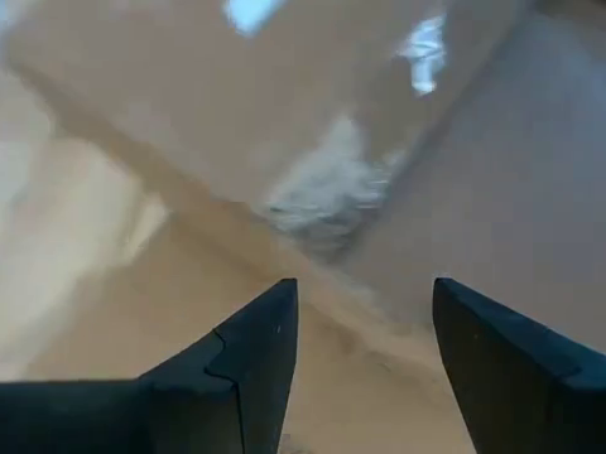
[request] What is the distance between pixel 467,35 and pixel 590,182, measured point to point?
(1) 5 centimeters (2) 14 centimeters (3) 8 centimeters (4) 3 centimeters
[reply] 2
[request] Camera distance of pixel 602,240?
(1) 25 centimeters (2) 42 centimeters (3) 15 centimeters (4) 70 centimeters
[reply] 1
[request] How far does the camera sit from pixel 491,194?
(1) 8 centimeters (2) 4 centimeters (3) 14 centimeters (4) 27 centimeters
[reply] 4
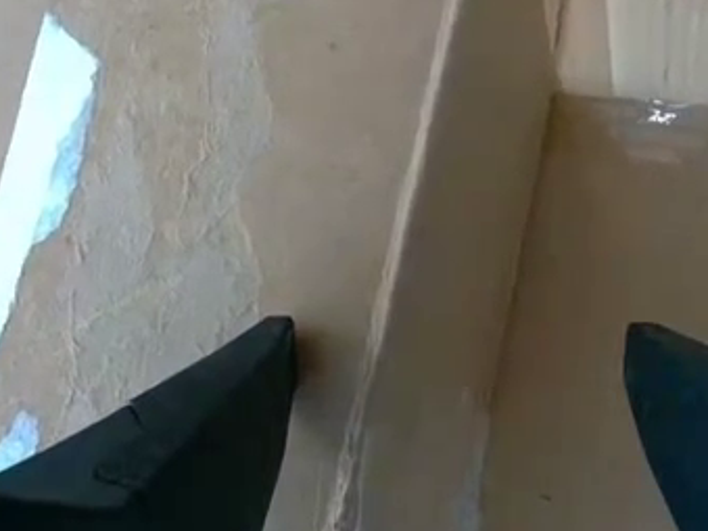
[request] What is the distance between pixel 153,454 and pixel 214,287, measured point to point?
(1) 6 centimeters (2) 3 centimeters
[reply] 1
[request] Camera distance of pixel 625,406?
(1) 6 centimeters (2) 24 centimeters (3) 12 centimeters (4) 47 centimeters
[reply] 2
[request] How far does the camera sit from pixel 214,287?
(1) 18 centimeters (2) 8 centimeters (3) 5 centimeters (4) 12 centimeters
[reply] 4
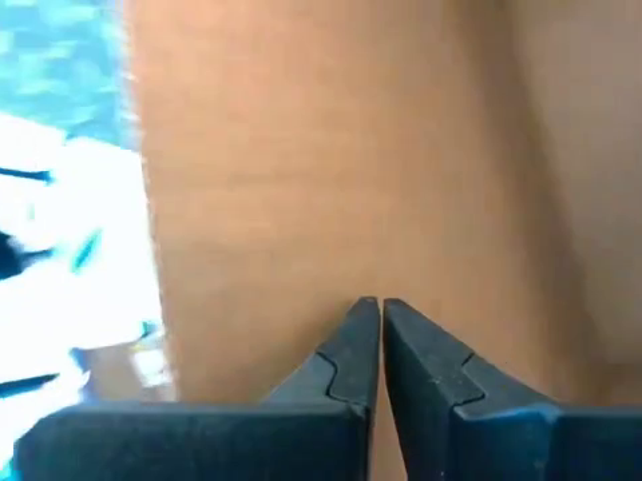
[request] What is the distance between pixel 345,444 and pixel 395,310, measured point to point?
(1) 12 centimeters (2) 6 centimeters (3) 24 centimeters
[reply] 2
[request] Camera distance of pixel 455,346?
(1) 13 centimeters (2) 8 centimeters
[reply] 2
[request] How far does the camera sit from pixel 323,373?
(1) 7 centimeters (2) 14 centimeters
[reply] 1
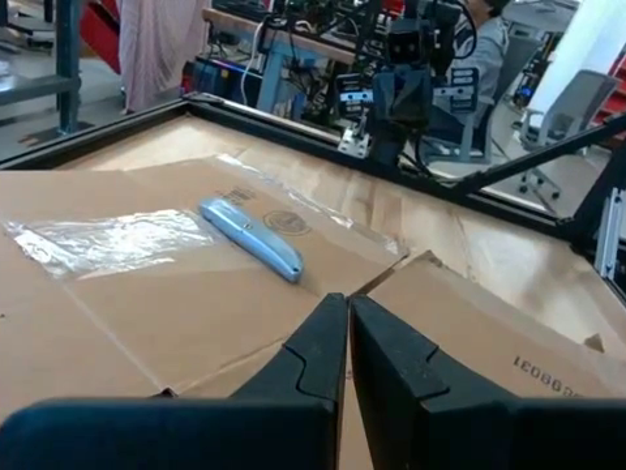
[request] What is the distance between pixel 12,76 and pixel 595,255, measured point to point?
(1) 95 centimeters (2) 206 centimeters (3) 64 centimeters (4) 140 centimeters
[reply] 2
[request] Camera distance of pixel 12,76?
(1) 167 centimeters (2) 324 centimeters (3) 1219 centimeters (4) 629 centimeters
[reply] 1
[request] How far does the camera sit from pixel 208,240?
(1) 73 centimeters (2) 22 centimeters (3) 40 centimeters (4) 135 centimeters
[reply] 3
